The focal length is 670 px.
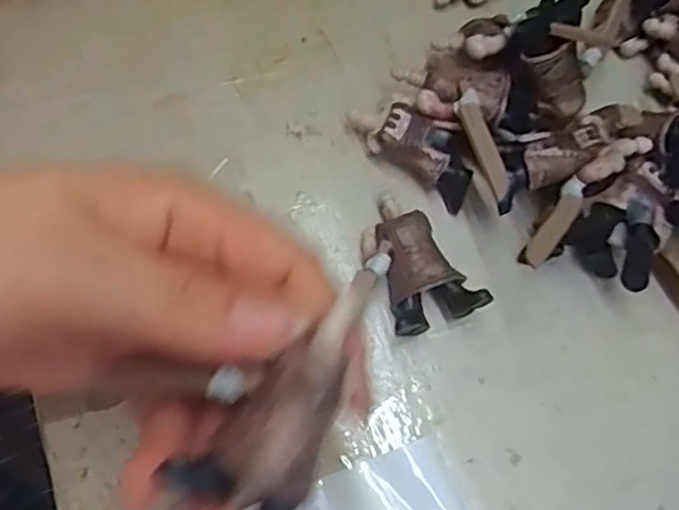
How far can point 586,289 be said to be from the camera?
0.27 meters

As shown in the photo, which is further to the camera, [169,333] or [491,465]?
[491,465]

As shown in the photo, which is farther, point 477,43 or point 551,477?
point 477,43

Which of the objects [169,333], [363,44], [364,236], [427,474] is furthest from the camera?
[363,44]

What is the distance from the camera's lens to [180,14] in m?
0.32

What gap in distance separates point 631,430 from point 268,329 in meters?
0.17

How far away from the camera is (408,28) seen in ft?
1.02

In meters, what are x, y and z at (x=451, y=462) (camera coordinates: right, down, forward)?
(0.042, 0.078, 0.251)

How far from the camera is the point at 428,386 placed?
0.26 m

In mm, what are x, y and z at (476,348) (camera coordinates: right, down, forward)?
(55, 37, 265)

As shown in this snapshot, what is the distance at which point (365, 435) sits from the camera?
0.836 ft

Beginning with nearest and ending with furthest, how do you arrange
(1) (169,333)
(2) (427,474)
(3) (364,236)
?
(1) (169,333)
(2) (427,474)
(3) (364,236)

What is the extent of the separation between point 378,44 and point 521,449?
0.613 feet

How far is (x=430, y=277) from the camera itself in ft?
0.83

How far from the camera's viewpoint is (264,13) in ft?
1.03

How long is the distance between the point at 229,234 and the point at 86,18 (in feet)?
0.67

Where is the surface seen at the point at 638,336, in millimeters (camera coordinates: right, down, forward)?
(120, 33, 269)

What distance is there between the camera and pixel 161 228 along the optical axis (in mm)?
166

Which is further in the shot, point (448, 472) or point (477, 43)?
point (477, 43)

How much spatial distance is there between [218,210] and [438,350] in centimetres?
12.8

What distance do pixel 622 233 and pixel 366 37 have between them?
5.70 inches

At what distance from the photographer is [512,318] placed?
26.8cm

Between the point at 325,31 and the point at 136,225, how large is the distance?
18.5cm
